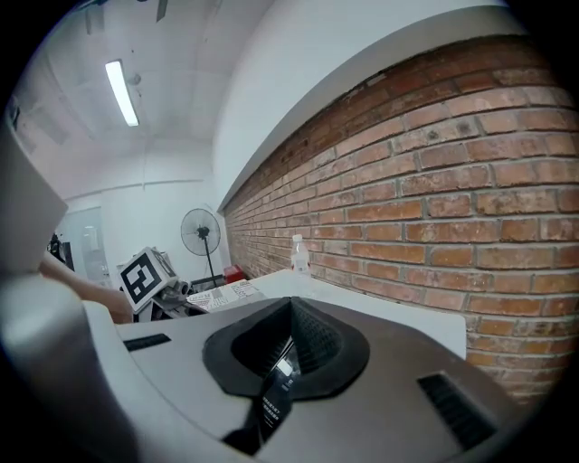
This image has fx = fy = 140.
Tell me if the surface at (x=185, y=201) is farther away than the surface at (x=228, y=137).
Yes
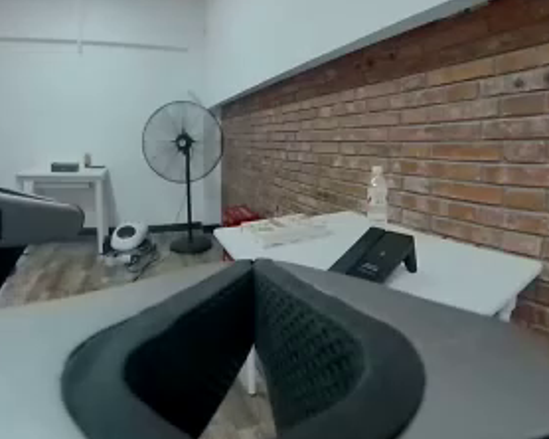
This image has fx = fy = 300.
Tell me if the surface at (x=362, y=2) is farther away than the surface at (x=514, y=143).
Yes
